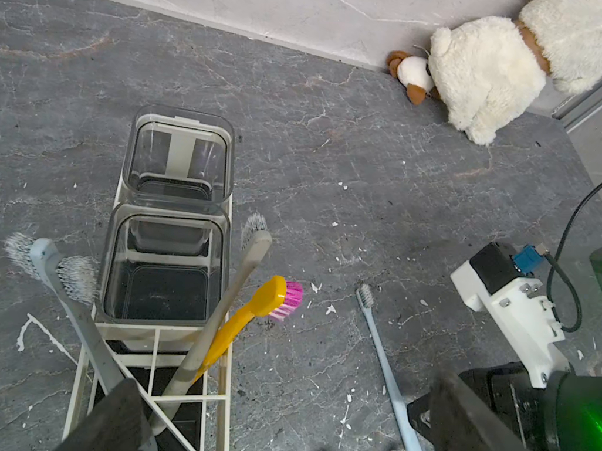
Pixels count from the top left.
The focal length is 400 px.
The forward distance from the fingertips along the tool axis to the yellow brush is 0.07 m.
